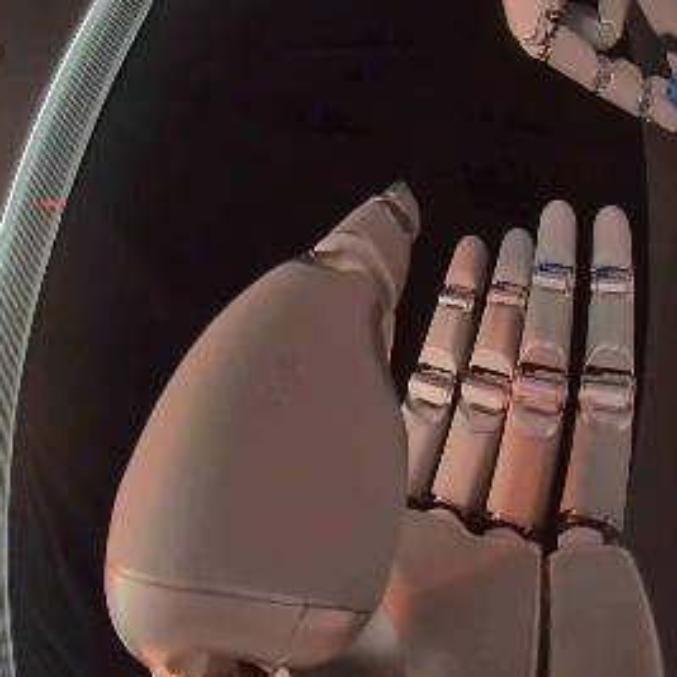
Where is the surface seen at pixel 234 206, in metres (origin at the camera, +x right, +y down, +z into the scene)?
(-0.245, -0.243, 0.767)

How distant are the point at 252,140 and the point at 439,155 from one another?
450 millimetres

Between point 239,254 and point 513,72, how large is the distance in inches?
27.23

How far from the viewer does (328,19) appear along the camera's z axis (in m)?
0.767

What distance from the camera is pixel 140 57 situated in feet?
3.315

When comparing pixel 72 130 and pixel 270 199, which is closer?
pixel 270 199

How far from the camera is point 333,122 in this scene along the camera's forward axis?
2.351ft

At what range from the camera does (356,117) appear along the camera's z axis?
70.1 cm

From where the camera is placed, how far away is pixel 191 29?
93.9cm

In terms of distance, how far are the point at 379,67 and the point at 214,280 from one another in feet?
1.803

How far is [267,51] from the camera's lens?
2.660 feet

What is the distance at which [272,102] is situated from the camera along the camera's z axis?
77.8 centimetres

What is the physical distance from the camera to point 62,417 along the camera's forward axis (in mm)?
875

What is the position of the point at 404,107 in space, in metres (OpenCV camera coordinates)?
(0.139, -0.397, 0.671)

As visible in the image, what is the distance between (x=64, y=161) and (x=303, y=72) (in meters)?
0.912

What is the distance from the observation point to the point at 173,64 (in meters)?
0.932

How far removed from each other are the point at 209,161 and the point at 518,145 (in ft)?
2.400

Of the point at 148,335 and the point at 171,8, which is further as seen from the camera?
the point at 171,8

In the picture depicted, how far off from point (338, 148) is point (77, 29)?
1.127 m

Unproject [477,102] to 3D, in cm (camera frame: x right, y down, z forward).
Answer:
(29.0, -39.4, 62.2)

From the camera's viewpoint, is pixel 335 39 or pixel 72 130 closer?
pixel 335 39
